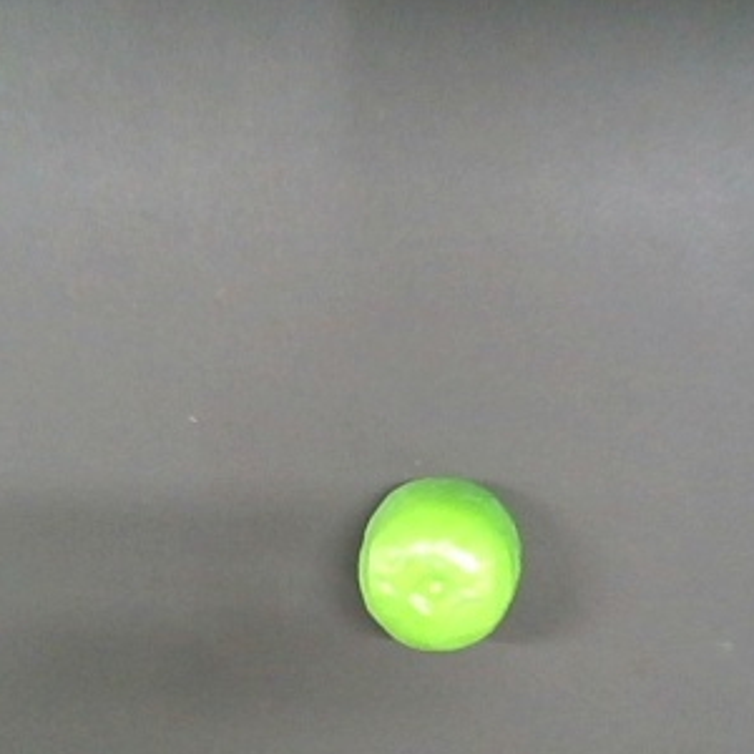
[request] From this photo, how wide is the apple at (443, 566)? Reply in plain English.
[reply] 7.4 centimeters or so.
